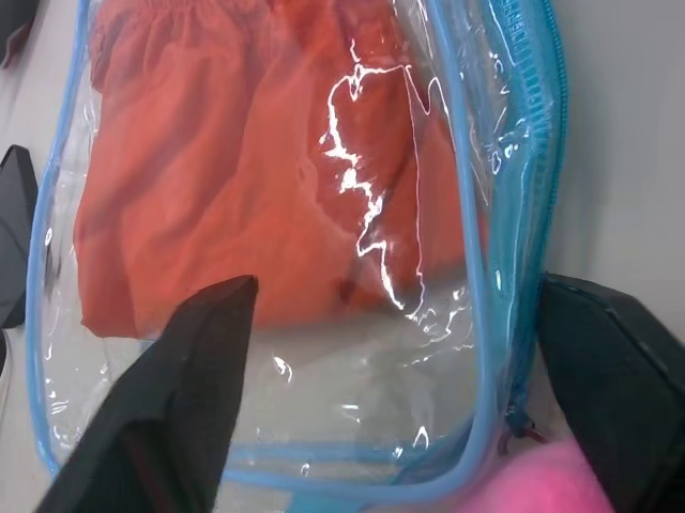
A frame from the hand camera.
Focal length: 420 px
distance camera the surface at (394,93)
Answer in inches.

4.7

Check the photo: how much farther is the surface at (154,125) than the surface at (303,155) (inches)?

1.1

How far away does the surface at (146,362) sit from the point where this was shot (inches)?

2.5

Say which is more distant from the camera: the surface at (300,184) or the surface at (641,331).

surface at (300,184)

